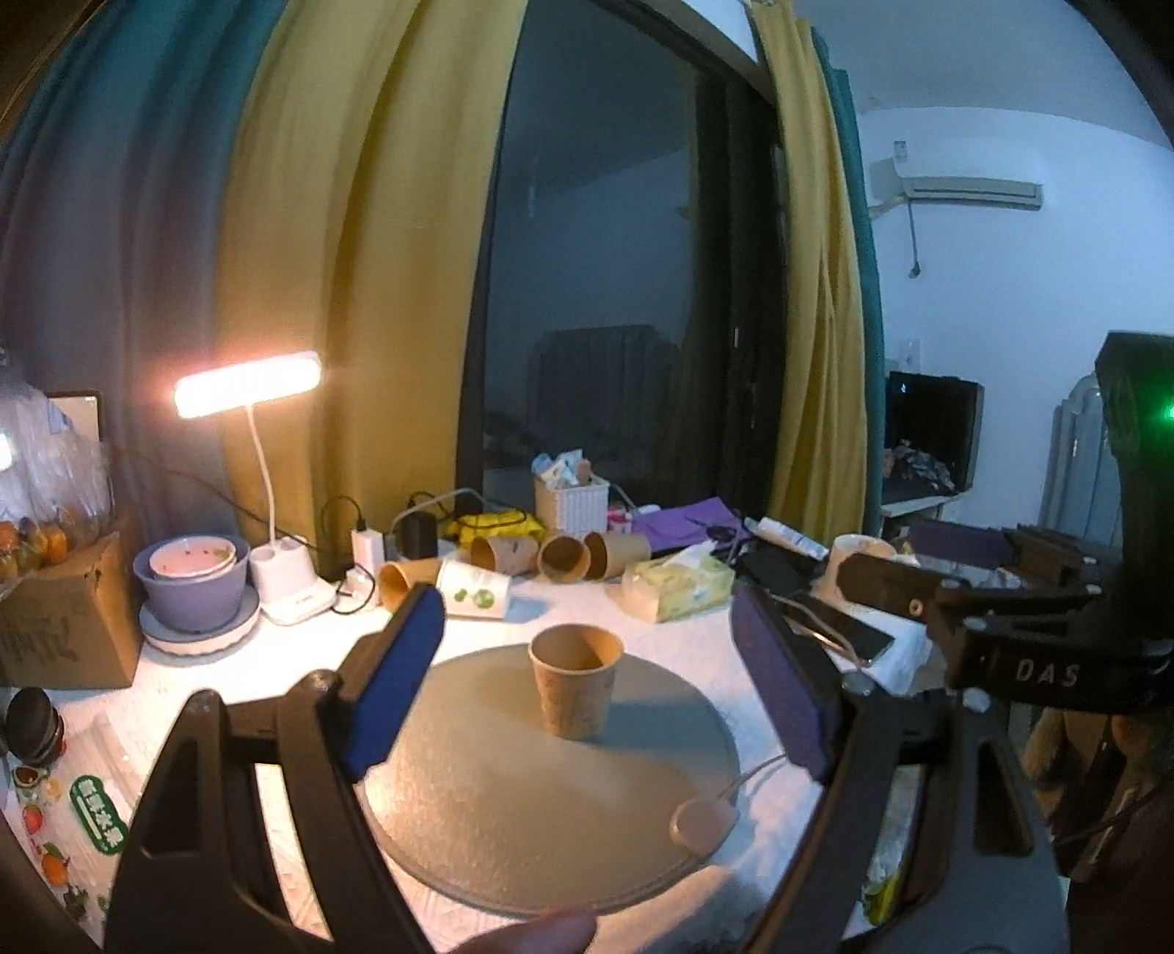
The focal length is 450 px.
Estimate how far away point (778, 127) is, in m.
1.038
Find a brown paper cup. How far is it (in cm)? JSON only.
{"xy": [613, 551], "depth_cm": 61.1}
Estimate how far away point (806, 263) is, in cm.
102.4
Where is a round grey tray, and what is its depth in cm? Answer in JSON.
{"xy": [507, 816], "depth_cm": 24.2}
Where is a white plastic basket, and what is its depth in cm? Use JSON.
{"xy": [572, 511], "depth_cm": 70.0}
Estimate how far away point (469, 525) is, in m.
0.615
